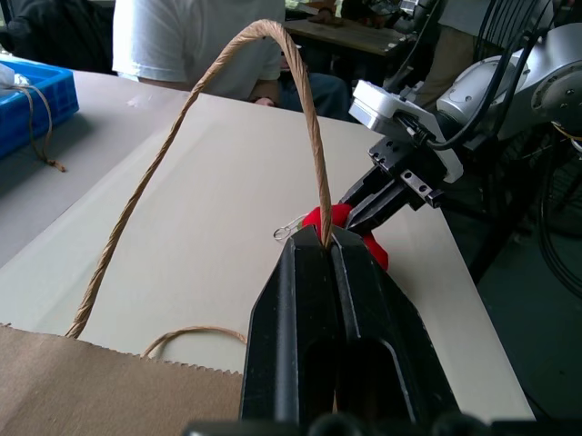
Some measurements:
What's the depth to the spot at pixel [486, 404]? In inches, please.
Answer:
9.0 in
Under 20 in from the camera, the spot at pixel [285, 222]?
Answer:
yep
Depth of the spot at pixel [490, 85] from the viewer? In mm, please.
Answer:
241 mm
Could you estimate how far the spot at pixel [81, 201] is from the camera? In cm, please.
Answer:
33.8 cm
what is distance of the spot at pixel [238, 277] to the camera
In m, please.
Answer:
0.289 m
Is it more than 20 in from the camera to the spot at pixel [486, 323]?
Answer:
nope
